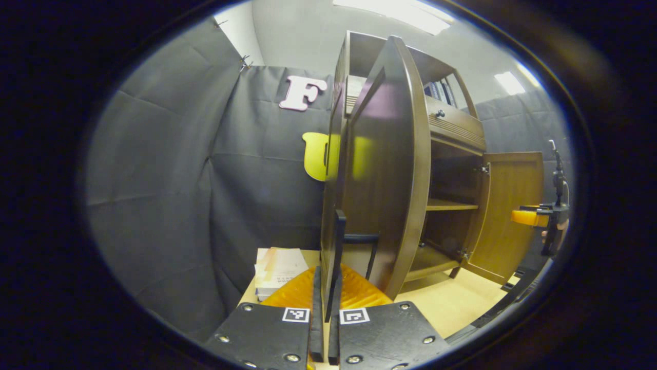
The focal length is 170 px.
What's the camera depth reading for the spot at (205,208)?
61.1 cm

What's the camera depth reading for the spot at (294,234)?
85.9 cm

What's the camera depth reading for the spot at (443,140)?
39.5 cm

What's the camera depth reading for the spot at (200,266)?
50.4 cm

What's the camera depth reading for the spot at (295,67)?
90.0 cm

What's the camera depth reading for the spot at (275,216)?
82.9 cm

